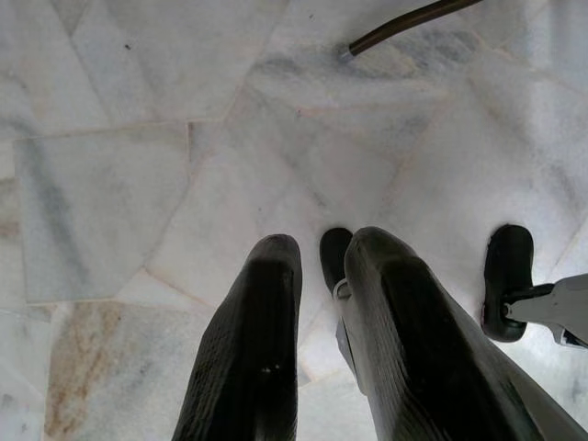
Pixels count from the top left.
How far is it from the surface at (18, 134) over to the surface at (322, 426)? [metres]
=> 0.794
distance from camera to the surface at (52, 97)? [metres]
=> 0.714
how far is the surface at (183, 84) from the surface at (482, 100) in real life
[metres]
=> 0.538
I'd like the distance from the camera to the surface at (134, 126). [metres]
=> 0.702
distance from camera to the surface at (183, 84)? [metres]
=> 0.693
